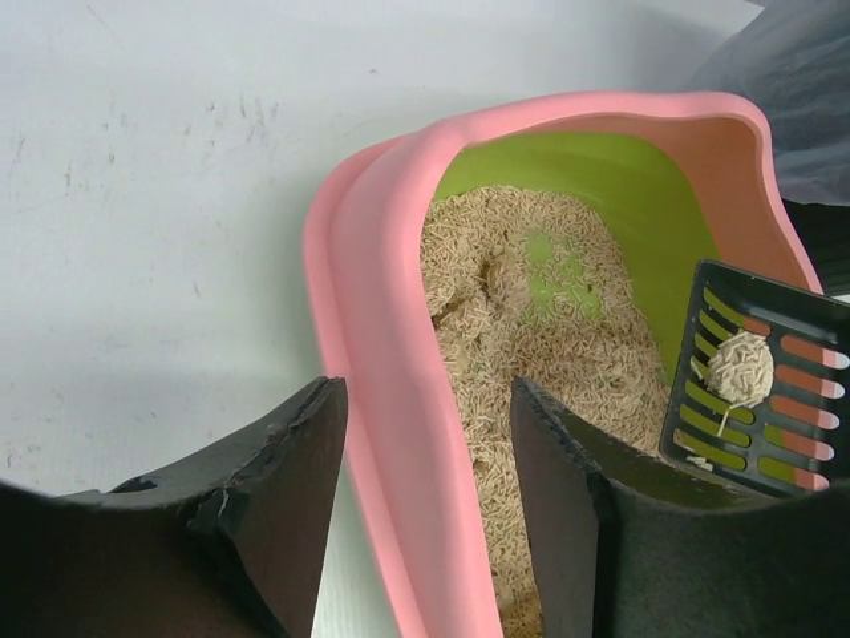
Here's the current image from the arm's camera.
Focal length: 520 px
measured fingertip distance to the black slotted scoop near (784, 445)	18.6 cm
